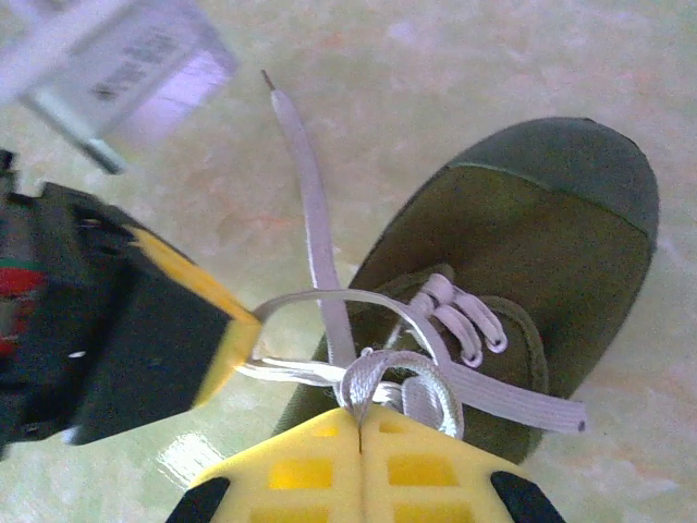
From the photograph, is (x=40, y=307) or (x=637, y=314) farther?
(x=637, y=314)

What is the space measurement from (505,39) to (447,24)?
0.036 meters

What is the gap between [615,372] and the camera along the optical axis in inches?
7.28

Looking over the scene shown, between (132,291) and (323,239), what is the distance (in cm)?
12.6

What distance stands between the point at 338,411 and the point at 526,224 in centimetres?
11.9

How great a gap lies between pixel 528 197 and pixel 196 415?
0.640 feet

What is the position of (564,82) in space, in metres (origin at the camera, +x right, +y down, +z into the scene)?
(0.113, -0.095, 0.222)

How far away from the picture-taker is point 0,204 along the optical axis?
0.108 meters

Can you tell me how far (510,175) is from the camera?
179mm

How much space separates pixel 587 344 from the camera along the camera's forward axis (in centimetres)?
15.5

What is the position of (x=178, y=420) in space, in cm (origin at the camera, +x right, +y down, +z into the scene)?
(-9.3, 8.4, 22.5)

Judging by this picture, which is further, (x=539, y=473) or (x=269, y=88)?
(x=269, y=88)

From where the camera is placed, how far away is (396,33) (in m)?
0.253

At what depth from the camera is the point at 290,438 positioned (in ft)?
0.249

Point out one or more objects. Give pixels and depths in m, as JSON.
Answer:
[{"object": "shoe", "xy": [534, 229], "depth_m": 0.167}]

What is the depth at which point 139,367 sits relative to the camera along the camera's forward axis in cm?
12.4

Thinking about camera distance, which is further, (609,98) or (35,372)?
(609,98)

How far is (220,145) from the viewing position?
262 millimetres
